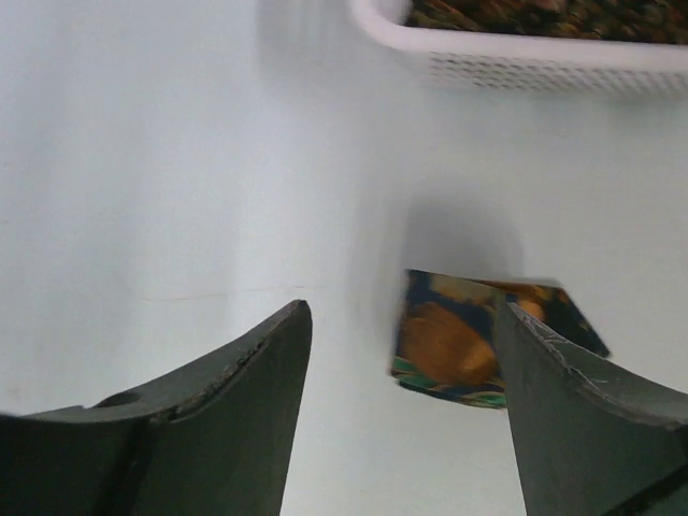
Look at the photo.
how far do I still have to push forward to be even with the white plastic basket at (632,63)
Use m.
0.163 m
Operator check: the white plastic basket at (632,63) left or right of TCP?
right
